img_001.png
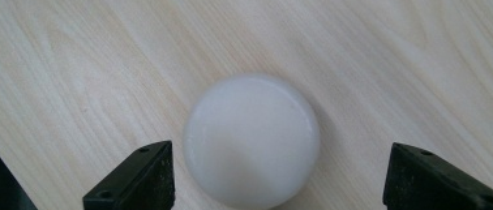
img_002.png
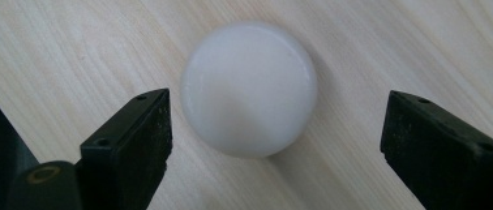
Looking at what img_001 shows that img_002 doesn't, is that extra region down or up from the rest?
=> Up.
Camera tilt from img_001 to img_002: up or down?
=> Down.
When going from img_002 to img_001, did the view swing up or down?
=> Up.
